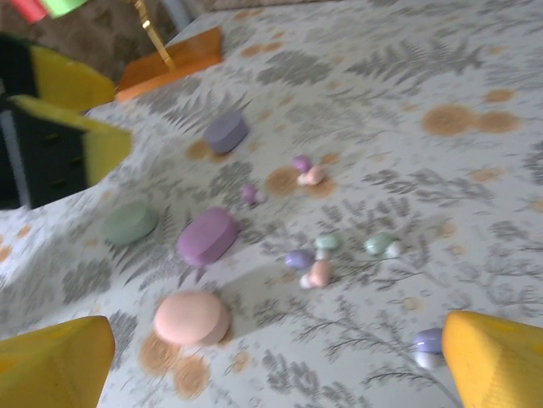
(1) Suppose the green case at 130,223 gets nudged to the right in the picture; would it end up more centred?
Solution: Yes
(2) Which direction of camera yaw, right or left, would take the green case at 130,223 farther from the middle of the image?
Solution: Right
